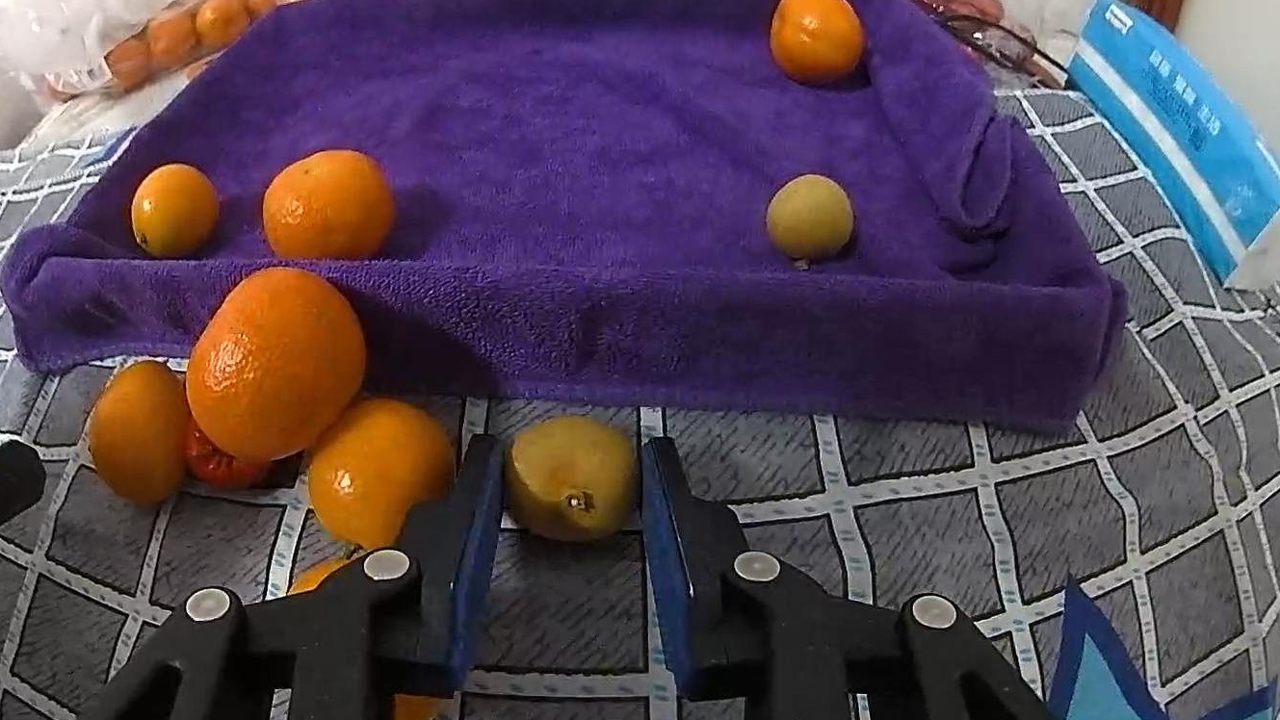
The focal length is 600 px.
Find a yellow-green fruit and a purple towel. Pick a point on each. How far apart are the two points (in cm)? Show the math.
Yellow-green fruit: pixel (573, 483), depth ≈ 10.9 cm
Purple towel: pixel (585, 144), depth ≈ 20.5 cm
Offset across the image ≈ 9.0 cm
Depth offset = 20.5 − 10.9 = 9.6 cm
Distance = √(offset across the image² + depth offset²) = √(9.0² + 9.6²) = 13.2 cm
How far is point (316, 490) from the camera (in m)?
0.107
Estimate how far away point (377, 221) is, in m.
0.161
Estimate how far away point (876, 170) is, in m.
0.188
